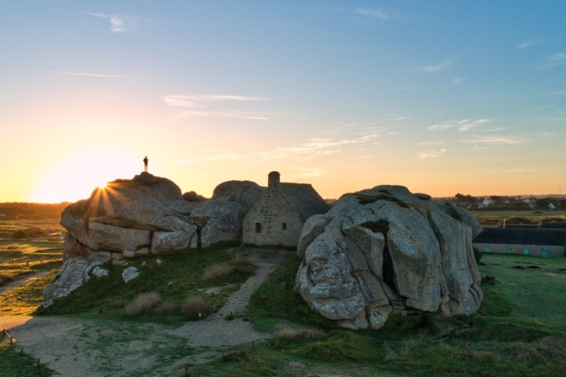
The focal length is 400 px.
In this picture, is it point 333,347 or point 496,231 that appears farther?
point 496,231

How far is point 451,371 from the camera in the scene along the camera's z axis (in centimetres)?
1544

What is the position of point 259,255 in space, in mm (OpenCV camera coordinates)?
(-2089, 5690, 33340)

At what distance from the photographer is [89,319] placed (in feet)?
76.4

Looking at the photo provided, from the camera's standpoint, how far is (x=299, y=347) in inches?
692

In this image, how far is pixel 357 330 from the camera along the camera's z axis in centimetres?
2098

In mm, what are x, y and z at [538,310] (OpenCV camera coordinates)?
(15539, 7581, 25665)

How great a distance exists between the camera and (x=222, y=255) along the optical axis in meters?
33.4

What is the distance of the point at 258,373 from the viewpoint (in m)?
14.1

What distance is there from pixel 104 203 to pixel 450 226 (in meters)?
28.4

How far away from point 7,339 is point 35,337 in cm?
127

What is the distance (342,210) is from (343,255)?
196 inches

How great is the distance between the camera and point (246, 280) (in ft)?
92.4

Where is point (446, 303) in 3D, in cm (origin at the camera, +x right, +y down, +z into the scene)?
(942, 679, 2388)

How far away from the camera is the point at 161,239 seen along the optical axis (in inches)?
1358

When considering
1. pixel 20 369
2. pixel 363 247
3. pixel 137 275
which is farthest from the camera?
pixel 137 275

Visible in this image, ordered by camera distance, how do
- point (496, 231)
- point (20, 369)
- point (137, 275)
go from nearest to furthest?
1. point (20, 369)
2. point (137, 275)
3. point (496, 231)

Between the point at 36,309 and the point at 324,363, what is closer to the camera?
the point at 324,363

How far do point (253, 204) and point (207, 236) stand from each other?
7.07 metres

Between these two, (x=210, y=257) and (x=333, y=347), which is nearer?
(x=333, y=347)

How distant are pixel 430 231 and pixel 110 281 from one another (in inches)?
943

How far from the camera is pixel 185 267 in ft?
103

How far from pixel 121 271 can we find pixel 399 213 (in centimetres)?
2187
